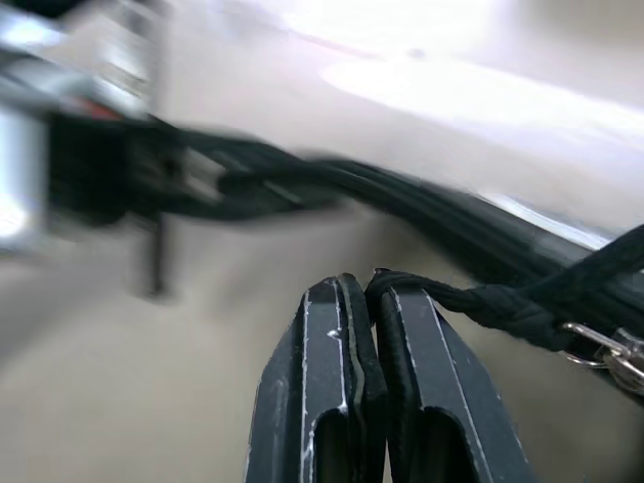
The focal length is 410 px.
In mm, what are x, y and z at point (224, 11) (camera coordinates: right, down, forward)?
(-93, -221, 383)

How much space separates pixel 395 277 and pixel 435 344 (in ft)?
0.065

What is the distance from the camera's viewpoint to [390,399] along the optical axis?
0.210ft

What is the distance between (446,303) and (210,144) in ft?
0.317

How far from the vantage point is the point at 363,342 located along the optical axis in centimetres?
6.9

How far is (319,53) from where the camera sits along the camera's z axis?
11.98 inches

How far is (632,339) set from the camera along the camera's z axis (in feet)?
0.260

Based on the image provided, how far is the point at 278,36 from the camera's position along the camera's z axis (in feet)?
1.100

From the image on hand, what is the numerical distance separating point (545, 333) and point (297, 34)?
0.316 m

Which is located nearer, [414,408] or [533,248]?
[414,408]

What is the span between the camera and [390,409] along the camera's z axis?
0.063 metres

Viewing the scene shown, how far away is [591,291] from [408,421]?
5.0 centimetres

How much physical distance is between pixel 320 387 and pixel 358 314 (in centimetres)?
1.9

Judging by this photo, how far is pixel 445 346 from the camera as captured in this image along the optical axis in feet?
0.224

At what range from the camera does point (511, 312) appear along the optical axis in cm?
8.5

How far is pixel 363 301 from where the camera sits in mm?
80

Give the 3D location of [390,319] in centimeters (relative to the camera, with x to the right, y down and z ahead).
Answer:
(1.3, 1.4, 7.4)

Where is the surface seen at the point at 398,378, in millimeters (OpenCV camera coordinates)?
(12, 22, 64)

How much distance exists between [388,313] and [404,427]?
21mm
